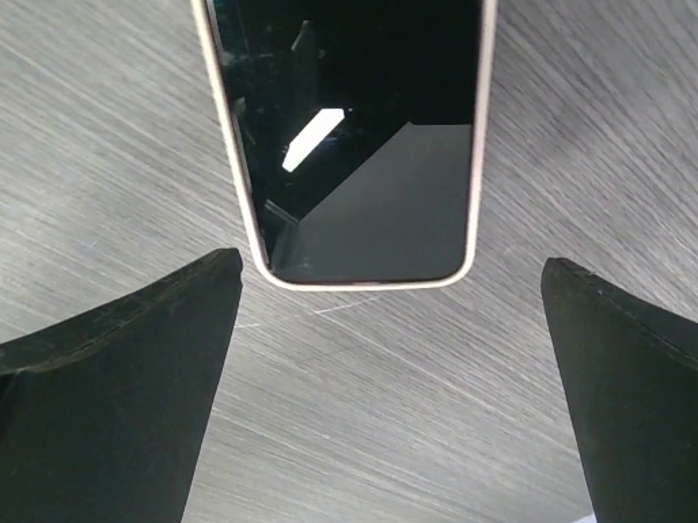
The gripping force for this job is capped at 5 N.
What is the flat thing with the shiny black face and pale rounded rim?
It looks like a smartphone.

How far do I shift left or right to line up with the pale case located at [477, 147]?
right: 27mm

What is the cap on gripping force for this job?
The gripping force is capped at 5 N.

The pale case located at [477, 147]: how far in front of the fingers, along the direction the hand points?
34mm

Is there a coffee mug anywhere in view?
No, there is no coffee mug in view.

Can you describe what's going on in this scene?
A phone-like device with a glossy dark screen and a pale rim lies on a grey, streaked surface with a few light scratches. Two dark gripper fingers reach in from the lower left and lower right, and neither is touching the device.

